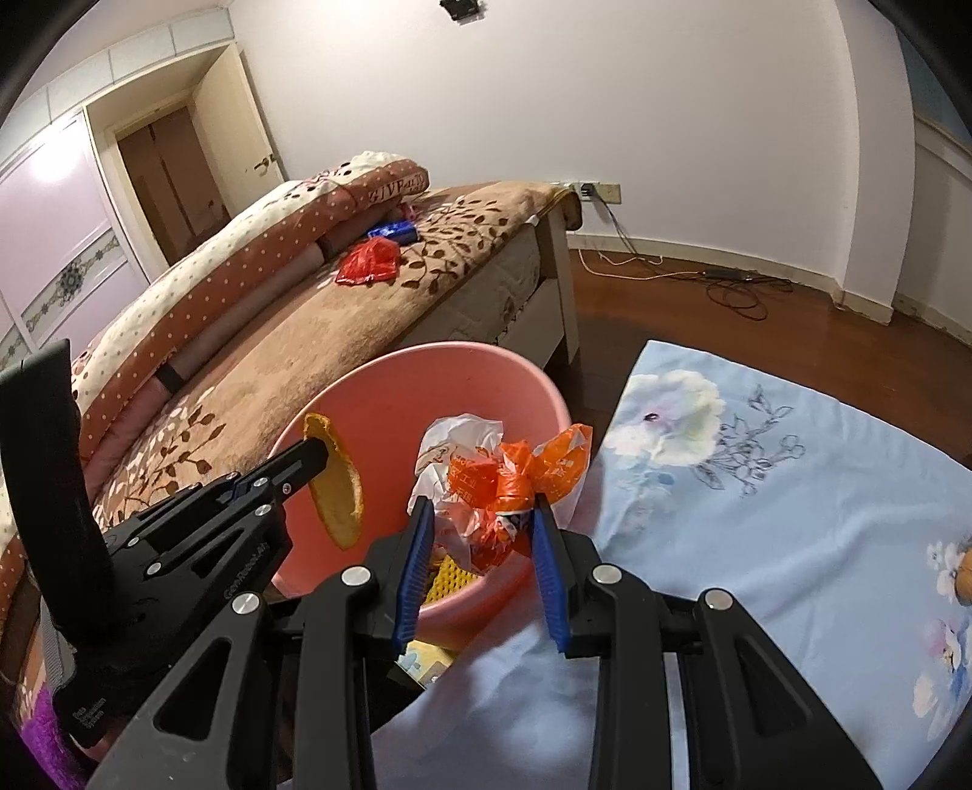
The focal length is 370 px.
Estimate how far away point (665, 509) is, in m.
0.193
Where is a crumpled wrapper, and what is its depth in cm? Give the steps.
Location: (486, 480)
Opposite edges: (490, 567), (503, 437)
Apparent size = sqrt((503 - 490)**2 + (567 - 437)**2) = 131 px
True size ~ 4.4 cm
Depth = focal length * true size / apparent size = 370 * 4.4 / 131 = 12.4 cm
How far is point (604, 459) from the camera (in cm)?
22.9
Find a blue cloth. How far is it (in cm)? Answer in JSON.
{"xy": [760, 487], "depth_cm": 18.2}
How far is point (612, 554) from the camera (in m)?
0.181
